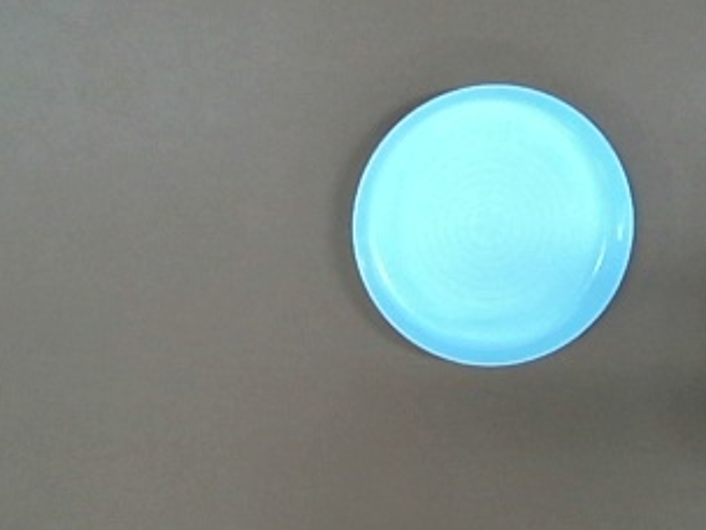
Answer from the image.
point (193, 349) distance from viewpoint (cm) ... 62
point (31, 505) observed depth (cm) ... 63
depth at point (368, 289) (cm) ... 59
